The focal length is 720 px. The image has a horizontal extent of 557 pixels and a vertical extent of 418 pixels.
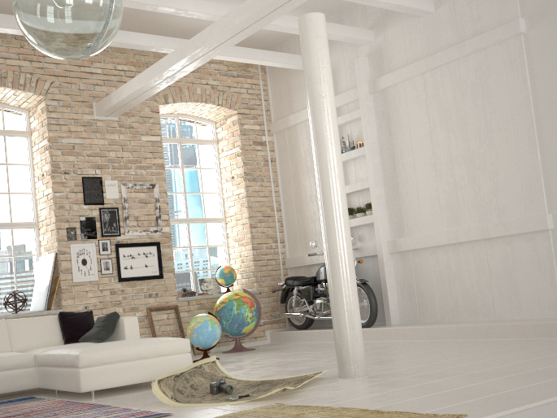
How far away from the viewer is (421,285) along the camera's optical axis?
9673 mm

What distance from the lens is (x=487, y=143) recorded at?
888 centimetres

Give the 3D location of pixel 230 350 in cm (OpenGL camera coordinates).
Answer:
(-69, -202, -1027)

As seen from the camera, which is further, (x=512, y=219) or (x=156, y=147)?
(x=156, y=147)

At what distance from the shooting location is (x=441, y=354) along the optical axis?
720 centimetres

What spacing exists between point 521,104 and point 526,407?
5.23 m

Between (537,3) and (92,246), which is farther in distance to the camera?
(92,246)

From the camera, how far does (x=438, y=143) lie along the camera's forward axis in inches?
372

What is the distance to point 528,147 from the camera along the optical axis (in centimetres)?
846

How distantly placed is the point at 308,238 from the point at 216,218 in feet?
5.23

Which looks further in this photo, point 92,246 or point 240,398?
point 92,246

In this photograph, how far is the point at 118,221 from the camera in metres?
10.0

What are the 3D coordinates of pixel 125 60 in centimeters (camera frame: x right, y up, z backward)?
(-224, 217, -1057)

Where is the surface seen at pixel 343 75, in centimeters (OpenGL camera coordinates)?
(94, 195, -1079)

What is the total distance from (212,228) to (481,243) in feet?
15.0

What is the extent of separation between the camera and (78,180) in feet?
32.1

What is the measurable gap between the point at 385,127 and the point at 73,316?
4933 millimetres

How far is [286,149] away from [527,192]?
439cm

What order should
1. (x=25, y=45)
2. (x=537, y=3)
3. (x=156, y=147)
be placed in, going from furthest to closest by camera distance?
(x=156, y=147) → (x=25, y=45) → (x=537, y=3)

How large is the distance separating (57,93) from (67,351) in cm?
456

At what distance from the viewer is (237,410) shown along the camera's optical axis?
481 centimetres

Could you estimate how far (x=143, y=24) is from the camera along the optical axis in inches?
410

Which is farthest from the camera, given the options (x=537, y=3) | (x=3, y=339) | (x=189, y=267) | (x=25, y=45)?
(x=189, y=267)
